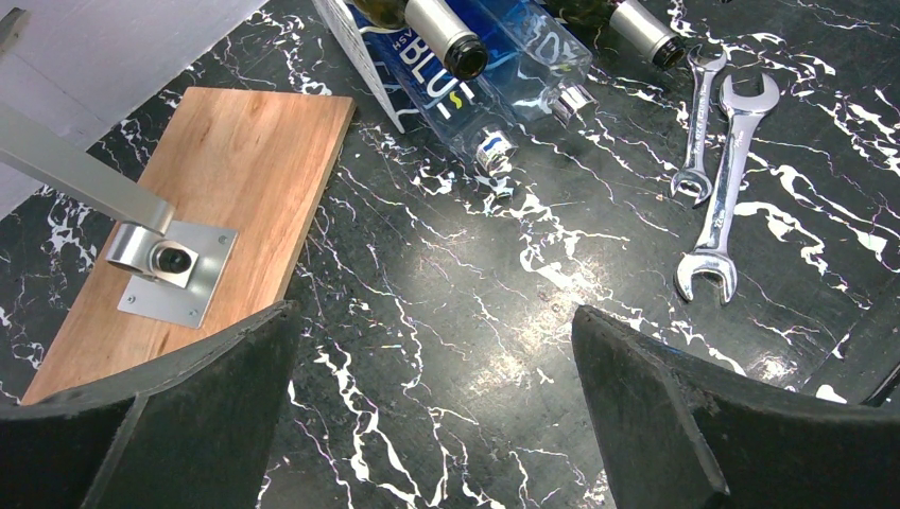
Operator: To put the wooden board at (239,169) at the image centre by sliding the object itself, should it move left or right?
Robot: right
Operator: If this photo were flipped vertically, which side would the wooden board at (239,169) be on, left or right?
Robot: left
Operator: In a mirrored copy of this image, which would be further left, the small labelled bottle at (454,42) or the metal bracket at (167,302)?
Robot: the small labelled bottle
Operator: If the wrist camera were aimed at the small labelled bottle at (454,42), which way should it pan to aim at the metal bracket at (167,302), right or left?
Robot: left
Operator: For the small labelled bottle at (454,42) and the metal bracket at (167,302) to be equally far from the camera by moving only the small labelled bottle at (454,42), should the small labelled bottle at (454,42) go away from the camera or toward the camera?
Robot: away from the camera
